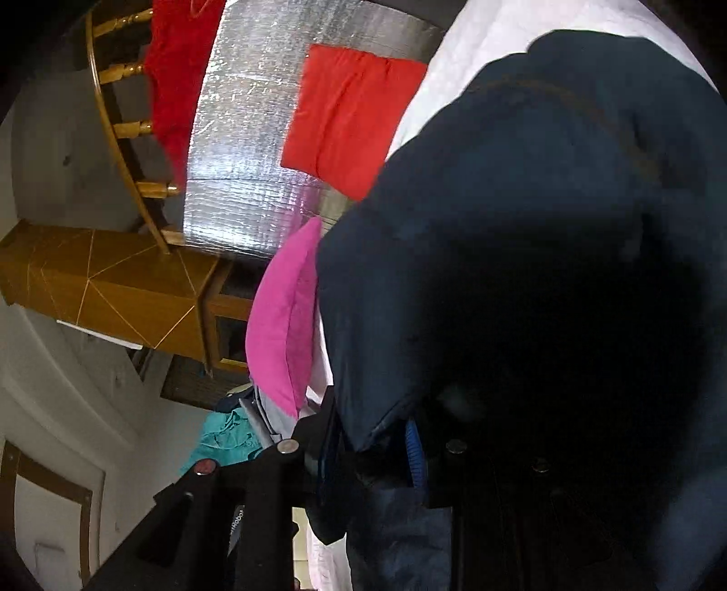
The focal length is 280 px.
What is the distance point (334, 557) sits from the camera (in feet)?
1.258

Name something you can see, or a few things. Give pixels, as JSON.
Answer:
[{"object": "wooden cabinet", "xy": [113, 282]}]

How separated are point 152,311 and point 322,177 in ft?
2.650

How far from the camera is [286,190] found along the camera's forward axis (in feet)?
2.678

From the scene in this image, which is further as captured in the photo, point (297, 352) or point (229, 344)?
point (229, 344)

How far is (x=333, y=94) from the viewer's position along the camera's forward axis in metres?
0.517

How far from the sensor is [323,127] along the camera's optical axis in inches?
22.87

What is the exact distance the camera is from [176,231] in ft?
2.937

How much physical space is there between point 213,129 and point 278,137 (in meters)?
0.216

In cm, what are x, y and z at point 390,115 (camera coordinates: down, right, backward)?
(-42.5, 4.9, -47.4)

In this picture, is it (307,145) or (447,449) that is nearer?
(447,449)

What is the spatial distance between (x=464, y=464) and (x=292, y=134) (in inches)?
32.79

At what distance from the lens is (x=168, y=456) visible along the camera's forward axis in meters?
2.558

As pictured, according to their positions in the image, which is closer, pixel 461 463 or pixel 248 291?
pixel 461 463

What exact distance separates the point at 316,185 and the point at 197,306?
0.569 meters

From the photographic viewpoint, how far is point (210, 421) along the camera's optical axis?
0.911 meters

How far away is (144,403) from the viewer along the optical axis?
2.883m

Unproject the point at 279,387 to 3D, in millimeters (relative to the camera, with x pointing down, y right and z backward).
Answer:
(139, -178, -535)
